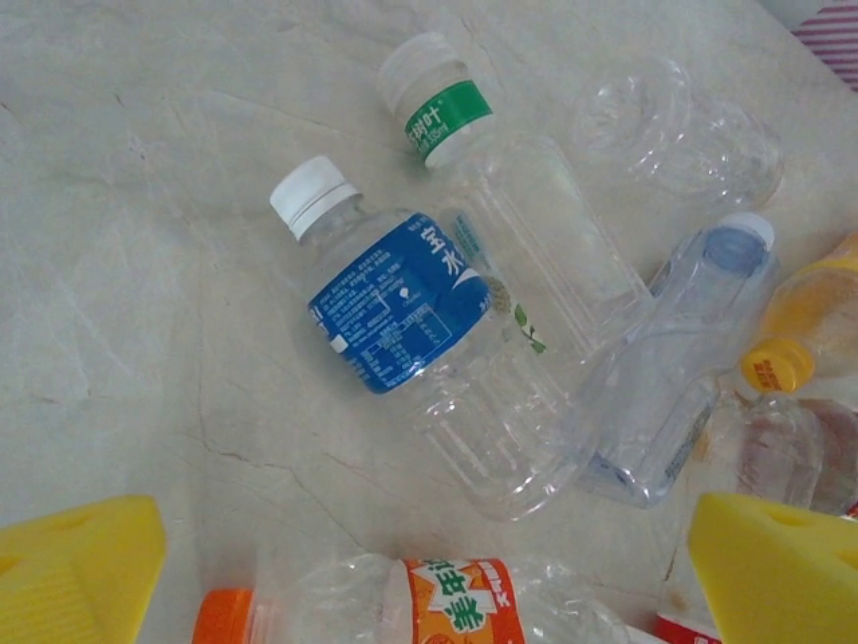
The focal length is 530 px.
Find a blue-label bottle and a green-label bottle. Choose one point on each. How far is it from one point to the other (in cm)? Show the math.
Blue-label bottle: at (404, 302), depth ≈ 18.6 cm
Green-label bottle: at (443, 113), depth ≈ 23.1 cm
Offset across the image ≈ 8.6 cm
Depth offset = 23.1 - 18.6 = 4.5 cm
Total distance = sqrt(offset across the image^2 + depth offset^2) = sqrt(8.6^2 + 4.5^2) = 9.7 cm
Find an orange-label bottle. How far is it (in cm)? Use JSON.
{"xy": [456, 605], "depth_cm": 18.3}
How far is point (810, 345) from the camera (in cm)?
28.6
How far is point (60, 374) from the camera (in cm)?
19.7
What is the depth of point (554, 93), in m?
0.31
